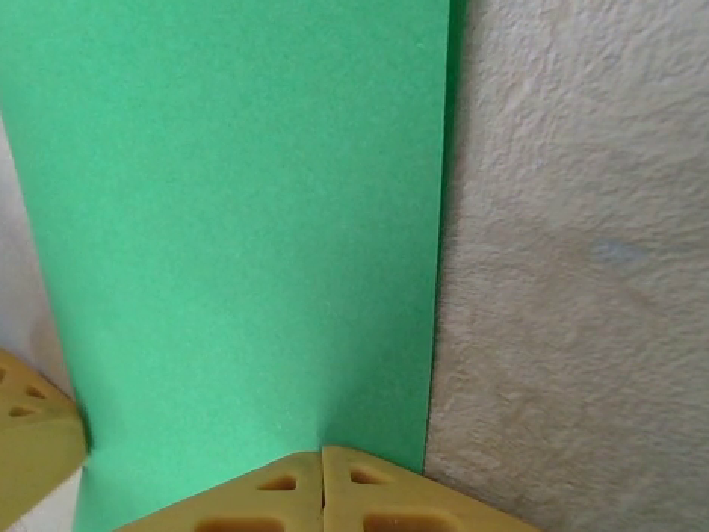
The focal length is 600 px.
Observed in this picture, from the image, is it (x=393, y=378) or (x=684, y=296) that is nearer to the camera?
(x=684, y=296)

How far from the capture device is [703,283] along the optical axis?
52 mm

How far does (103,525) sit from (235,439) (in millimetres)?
85

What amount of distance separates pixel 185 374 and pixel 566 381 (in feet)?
0.226

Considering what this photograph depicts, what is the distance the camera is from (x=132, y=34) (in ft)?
0.282

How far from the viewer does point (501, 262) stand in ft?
0.205

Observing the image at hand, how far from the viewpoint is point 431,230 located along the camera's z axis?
0.066 meters

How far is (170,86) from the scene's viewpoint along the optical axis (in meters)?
0.084

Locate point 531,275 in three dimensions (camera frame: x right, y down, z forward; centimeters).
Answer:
(1.8, 0.1, 6.1)

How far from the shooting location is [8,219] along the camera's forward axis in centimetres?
13.6

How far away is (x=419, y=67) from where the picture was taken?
0.060 metres

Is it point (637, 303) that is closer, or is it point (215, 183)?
point (637, 303)

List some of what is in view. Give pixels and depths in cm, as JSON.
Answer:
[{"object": "green sheet", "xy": [224, 159], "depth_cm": 8.2}]

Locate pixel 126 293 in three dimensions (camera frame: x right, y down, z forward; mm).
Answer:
(-43, 5, 111)

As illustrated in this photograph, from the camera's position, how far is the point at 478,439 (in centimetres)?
7.1

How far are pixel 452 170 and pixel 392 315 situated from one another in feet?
0.064

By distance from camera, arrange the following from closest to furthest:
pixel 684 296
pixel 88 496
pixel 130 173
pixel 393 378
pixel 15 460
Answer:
pixel 684 296 < pixel 393 378 < pixel 130 173 < pixel 15 460 < pixel 88 496
